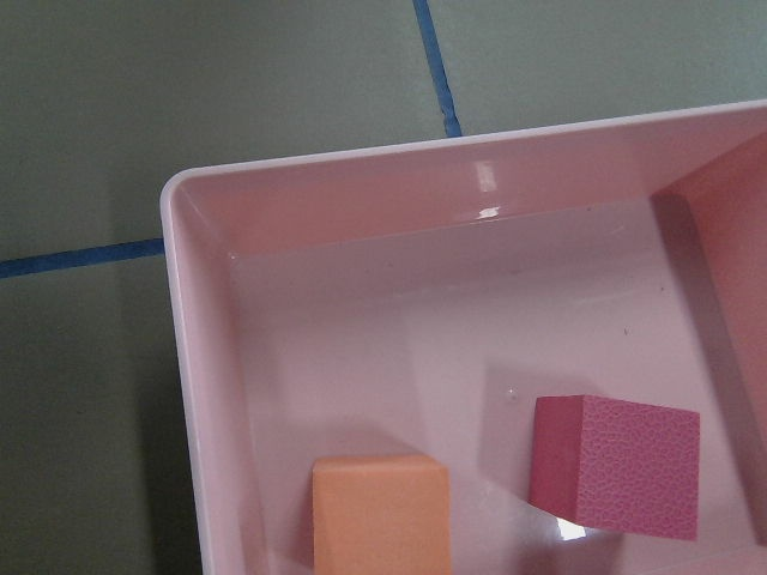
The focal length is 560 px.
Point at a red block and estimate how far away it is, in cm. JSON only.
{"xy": [614, 461], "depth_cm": 26.9}
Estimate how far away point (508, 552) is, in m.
0.314
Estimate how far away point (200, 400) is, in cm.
22.6
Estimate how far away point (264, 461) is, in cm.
31.1
